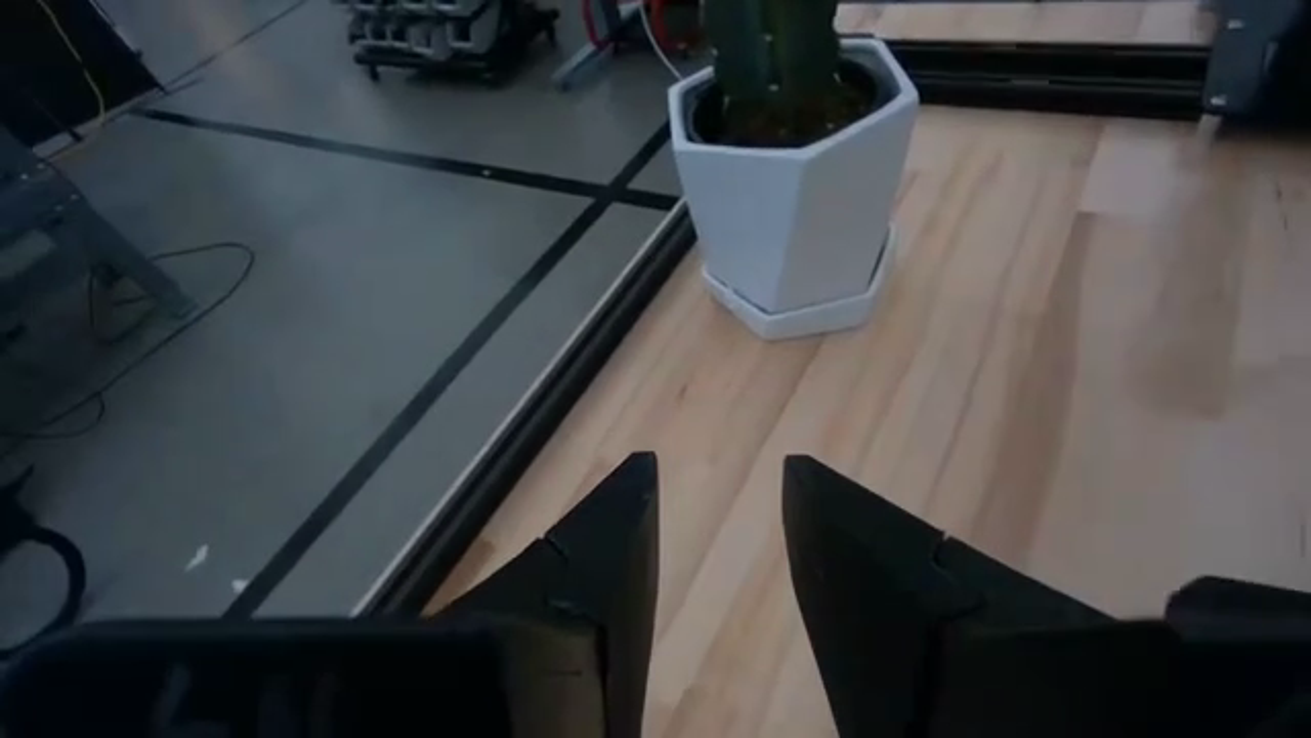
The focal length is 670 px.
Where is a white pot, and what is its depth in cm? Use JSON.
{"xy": [789, 206], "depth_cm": 34.8}
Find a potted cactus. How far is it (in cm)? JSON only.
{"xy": [789, 119], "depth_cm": 35.0}
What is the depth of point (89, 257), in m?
2.183
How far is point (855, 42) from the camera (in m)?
0.386
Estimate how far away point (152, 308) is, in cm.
238.5
